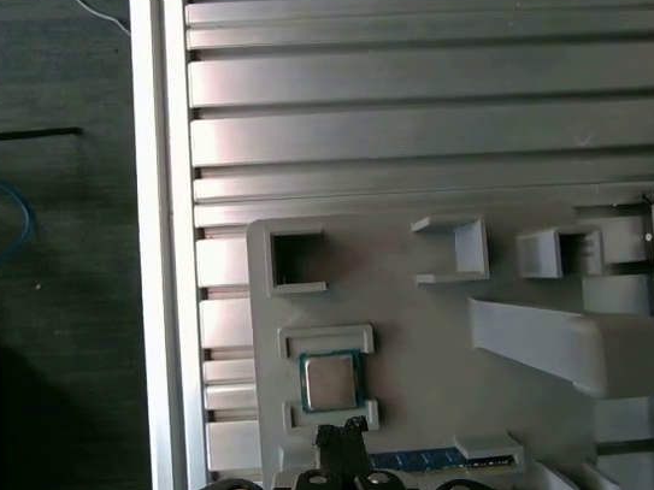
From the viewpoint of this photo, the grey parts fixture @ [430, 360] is 31.1cm away.
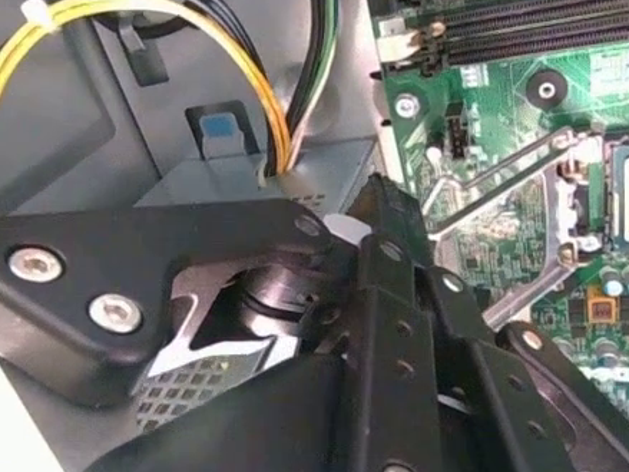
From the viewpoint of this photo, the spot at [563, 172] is 18.0cm away.
